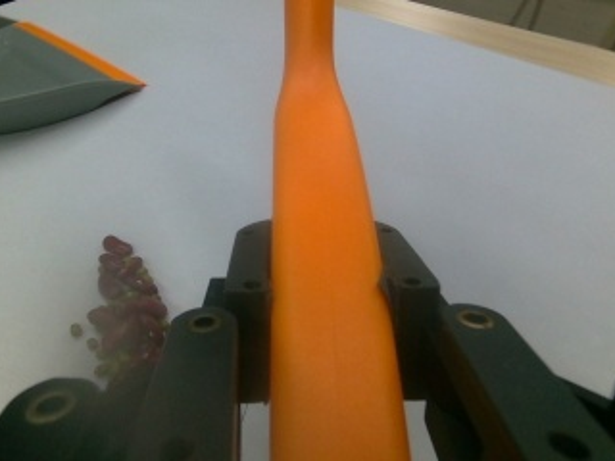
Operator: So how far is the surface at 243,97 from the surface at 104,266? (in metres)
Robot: ~0.153 metres
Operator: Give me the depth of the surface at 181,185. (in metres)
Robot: ~0.226 metres
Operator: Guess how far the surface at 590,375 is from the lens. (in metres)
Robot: ~0.162 metres
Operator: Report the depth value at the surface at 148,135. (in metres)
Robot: ~0.255 metres
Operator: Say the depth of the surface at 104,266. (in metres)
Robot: ~0.188 metres
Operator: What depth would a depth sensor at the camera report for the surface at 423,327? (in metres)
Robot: ~0.078 metres
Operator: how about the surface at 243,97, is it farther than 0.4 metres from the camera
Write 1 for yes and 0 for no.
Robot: 0
